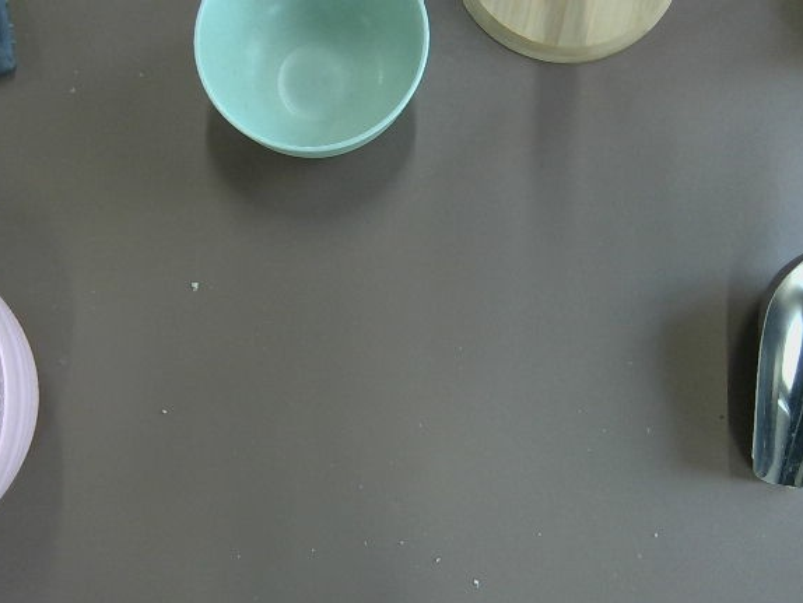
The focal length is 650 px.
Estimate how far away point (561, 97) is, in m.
0.418
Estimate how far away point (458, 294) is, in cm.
41.1
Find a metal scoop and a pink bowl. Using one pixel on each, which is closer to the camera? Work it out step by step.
Metal scoop: pixel (781, 434), depth ≈ 38.3 cm
Pink bowl: pixel (17, 413), depth ≈ 33.2 cm
Depths: 33.2 < 38.3
Closer: pink bowl
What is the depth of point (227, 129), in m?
0.424
